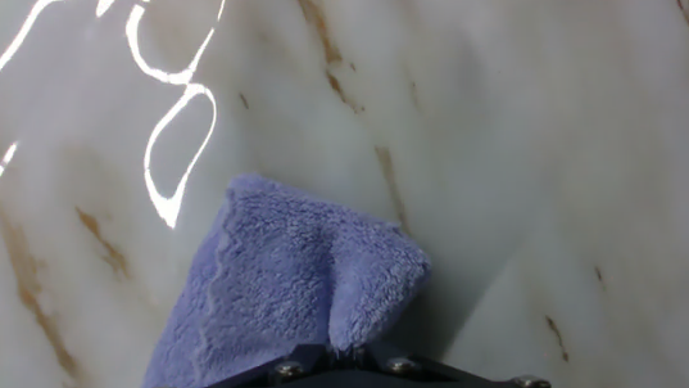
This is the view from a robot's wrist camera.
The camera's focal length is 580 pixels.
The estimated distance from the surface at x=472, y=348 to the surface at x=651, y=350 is 8 cm.
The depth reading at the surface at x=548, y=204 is 25 cm.
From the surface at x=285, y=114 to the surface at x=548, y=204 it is 12 cm.
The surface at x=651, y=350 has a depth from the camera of 24 cm.
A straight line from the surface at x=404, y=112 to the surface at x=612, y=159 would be 9 cm long.
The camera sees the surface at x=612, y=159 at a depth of 25 cm.
